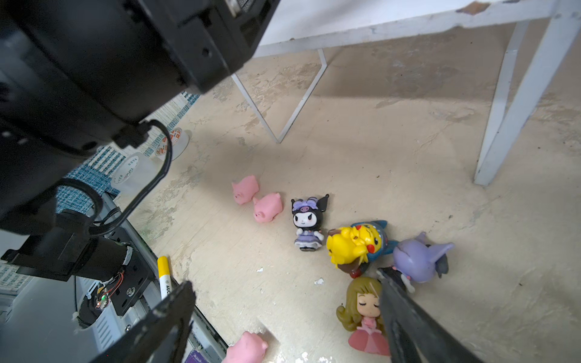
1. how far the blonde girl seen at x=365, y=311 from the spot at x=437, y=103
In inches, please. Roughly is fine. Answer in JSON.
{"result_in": 11}
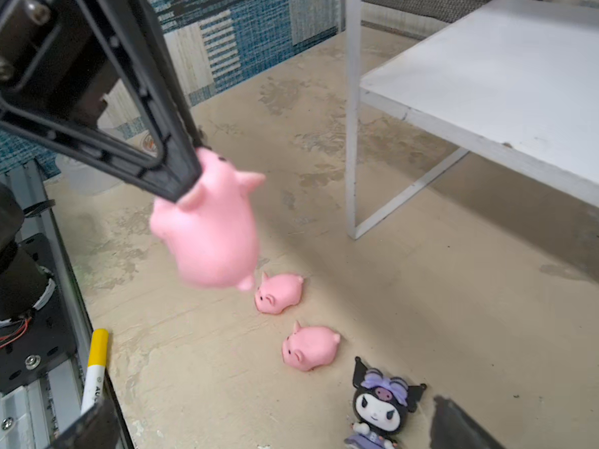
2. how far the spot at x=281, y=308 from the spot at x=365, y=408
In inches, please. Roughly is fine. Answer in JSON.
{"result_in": 4}
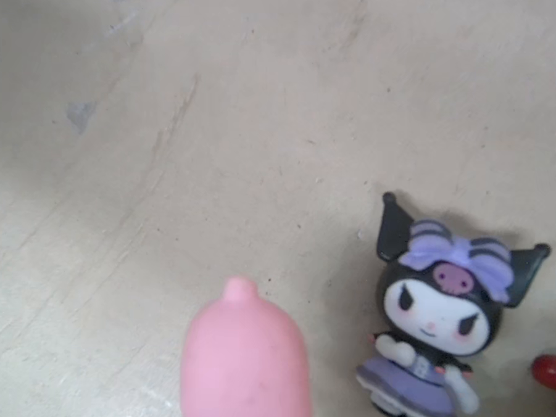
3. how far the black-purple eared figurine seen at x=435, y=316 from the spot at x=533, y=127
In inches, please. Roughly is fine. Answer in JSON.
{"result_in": 4}
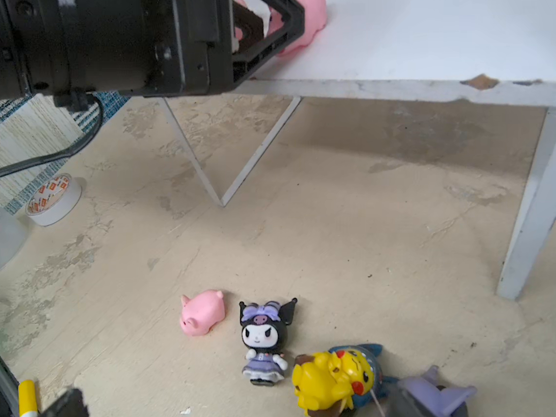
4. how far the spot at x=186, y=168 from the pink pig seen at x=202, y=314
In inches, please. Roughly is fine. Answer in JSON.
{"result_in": 10}
